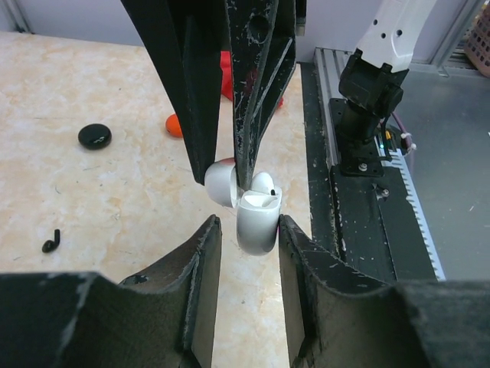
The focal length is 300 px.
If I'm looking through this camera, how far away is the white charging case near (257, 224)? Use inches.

Maybe 5.3 inches.

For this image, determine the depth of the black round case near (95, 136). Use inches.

It's about 18.3 inches away.

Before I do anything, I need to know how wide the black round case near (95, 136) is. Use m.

Maybe 0.049 metres.

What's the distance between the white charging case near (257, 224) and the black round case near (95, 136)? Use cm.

roughly 42.2 centimetres

